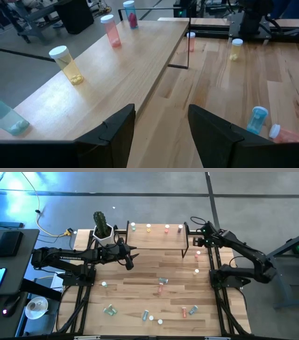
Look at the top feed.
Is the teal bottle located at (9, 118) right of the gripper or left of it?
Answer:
Left
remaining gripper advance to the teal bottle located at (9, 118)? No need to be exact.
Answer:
0.06m
